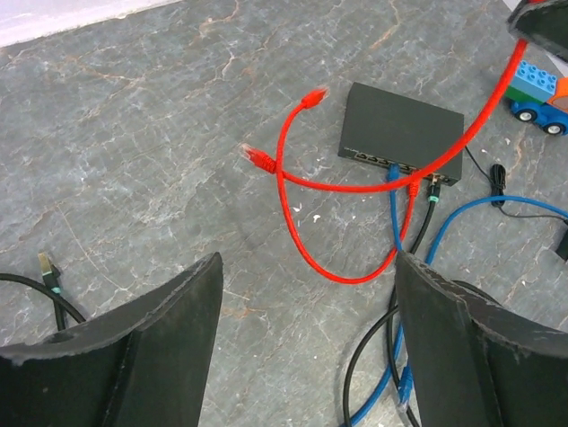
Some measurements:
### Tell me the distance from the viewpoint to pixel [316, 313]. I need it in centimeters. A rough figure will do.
42 cm

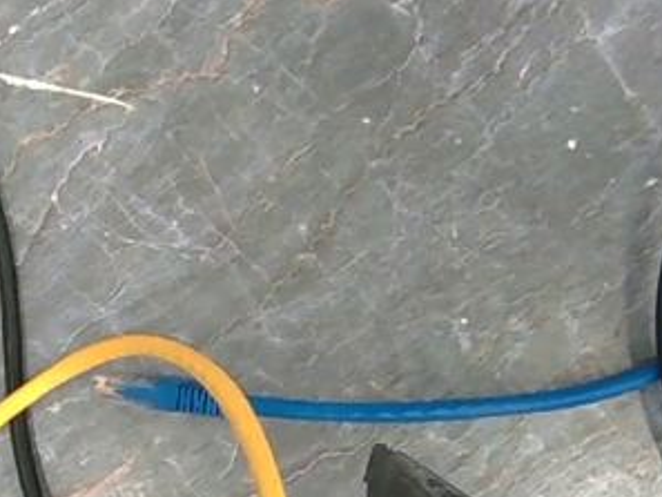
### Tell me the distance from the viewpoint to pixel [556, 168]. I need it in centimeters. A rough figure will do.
32 cm

